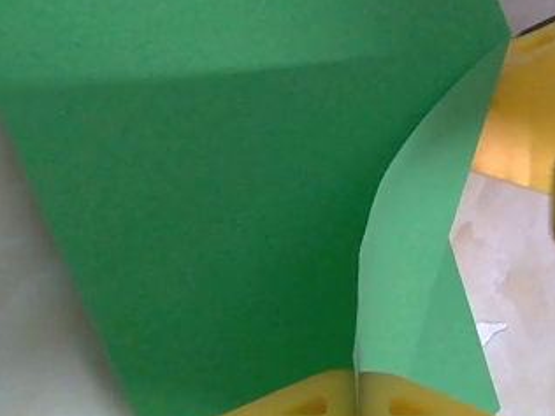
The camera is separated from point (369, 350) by 5.2 inches.
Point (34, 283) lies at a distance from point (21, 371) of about 0.6 inches.
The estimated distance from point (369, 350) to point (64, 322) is 2.2 inches.
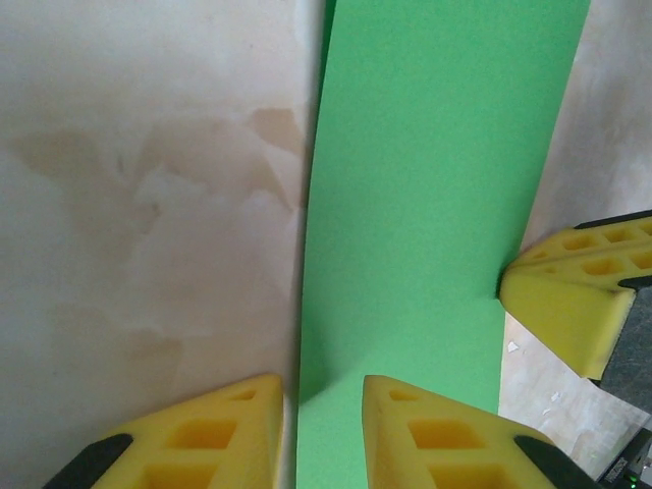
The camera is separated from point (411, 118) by 3.8 inches.
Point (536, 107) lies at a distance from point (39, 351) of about 5.7 inches.
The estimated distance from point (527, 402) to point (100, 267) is 8.1 inches.
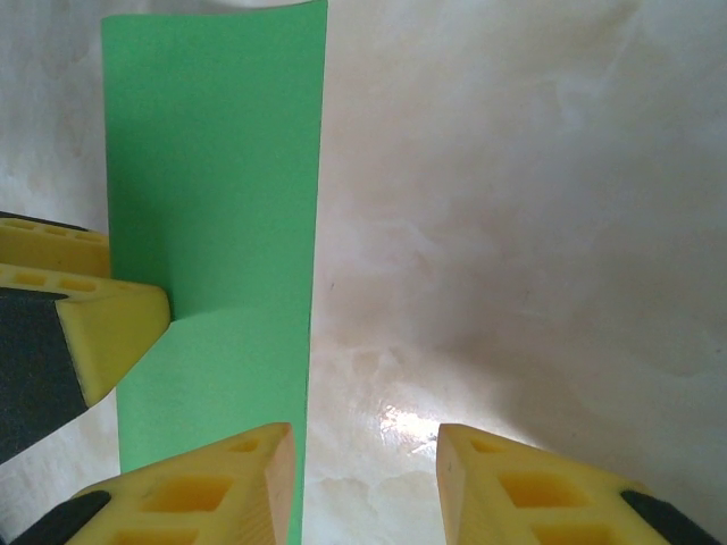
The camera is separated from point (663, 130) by 3.0 inches.
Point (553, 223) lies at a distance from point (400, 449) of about 2.8 inches.
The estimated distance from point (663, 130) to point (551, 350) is 1.8 inches.
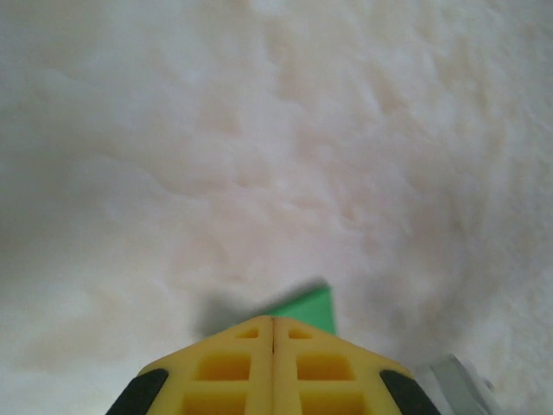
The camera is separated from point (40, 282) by 4.3 inches.
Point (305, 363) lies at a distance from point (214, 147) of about 4.0 inches.
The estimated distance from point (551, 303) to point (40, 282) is 25.0 inches.
